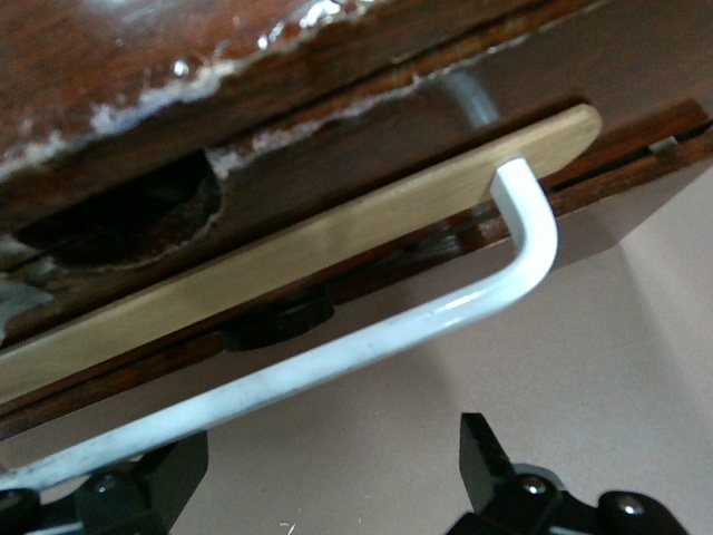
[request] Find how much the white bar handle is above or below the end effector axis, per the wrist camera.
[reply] Up by 8.5 centimeters.
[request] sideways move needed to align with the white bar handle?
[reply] Right by 4.7 centimeters.
